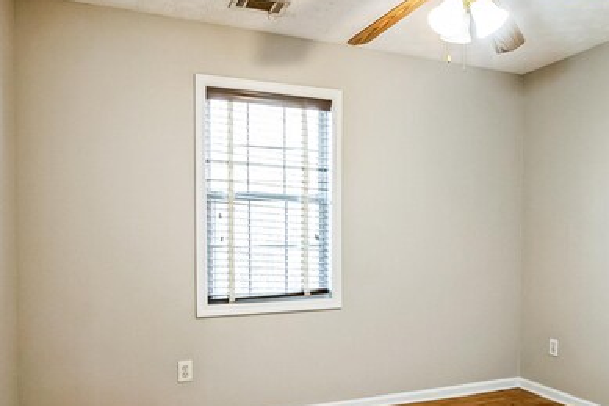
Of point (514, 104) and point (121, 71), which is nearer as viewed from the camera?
point (121, 71)

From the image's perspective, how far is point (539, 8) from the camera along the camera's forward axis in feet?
9.13

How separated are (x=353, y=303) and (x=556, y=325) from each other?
1593mm

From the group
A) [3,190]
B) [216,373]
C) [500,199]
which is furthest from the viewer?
[500,199]

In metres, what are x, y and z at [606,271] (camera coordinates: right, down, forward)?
(2.08, 0.47, 3.19)

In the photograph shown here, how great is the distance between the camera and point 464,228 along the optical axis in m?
3.81

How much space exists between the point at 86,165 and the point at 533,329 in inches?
134

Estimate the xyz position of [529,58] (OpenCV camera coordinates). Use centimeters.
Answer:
(170, -108, 361)

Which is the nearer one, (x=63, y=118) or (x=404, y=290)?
(x=63, y=118)

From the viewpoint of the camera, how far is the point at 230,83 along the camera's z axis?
329 cm

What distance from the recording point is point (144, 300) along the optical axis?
3.11m

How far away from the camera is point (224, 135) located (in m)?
3.31

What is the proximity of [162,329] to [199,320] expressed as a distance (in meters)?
0.22

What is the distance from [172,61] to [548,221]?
9.62 feet

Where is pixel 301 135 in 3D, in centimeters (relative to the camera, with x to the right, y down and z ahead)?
(-1, -46, 348)

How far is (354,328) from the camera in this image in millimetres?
3505

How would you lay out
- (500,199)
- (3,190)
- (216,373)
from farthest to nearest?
(500,199) > (216,373) > (3,190)

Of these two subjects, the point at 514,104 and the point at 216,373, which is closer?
the point at 216,373

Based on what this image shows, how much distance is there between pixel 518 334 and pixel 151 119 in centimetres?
322

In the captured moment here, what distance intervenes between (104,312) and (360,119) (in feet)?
6.78

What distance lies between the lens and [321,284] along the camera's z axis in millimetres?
3509

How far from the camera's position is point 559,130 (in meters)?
3.63

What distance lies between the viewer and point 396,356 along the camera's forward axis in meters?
3.60
